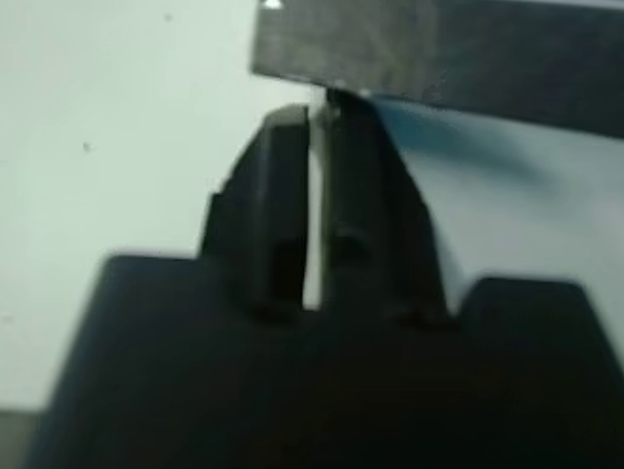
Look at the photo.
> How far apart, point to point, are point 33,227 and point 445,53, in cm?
15 centimetres
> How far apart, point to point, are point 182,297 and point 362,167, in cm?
4 centimetres
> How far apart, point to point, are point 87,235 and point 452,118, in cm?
11 centimetres
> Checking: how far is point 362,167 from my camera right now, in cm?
8 centimetres
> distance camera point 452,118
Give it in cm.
11 centimetres
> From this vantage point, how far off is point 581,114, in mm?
78 millimetres
